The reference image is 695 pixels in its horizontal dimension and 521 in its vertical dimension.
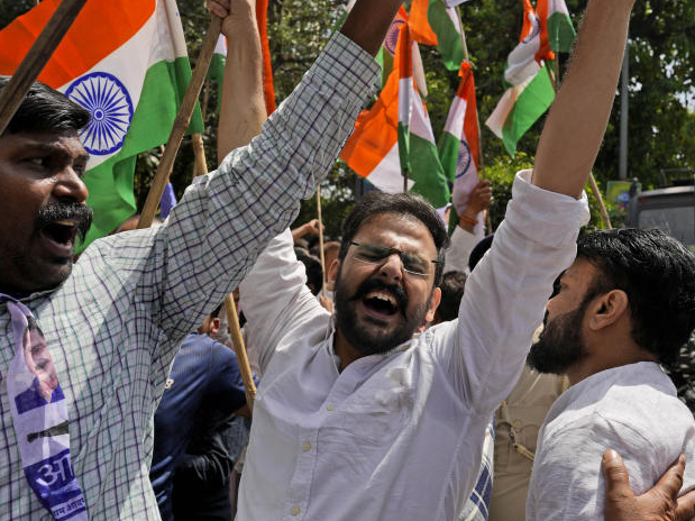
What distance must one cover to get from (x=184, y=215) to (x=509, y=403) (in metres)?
2.43

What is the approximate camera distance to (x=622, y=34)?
1.68 metres

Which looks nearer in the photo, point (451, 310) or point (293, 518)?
point (293, 518)

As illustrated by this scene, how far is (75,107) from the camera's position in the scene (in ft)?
5.30

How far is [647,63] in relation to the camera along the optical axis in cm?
1878

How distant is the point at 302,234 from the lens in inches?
245

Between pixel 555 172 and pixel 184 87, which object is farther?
pixel 184 87

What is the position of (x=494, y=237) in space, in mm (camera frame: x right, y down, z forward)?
(330, -52, 1905)

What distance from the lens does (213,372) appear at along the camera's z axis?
10.7ft

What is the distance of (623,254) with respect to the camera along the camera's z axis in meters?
2.11

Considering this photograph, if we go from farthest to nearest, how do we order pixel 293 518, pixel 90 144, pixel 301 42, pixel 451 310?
pixel 301 42 > pixel 451 310 > pixel 90 144 > pixel 293 518

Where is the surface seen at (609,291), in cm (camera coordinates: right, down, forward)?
(65, 8, 209)

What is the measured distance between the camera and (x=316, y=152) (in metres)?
1.56

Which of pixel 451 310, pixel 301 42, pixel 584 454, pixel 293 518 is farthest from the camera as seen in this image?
pixel 301 42

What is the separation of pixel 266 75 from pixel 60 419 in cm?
175

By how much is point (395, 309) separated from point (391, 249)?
0.17m

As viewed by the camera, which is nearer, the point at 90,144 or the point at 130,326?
the point at 130,326

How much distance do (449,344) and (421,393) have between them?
0.15 m

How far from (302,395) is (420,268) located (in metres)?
0.47

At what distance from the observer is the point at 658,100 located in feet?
60.9

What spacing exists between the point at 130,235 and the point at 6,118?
1.66ft

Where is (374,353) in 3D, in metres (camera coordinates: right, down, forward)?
(0.07, 0.24, 2.21)

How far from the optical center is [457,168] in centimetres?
608
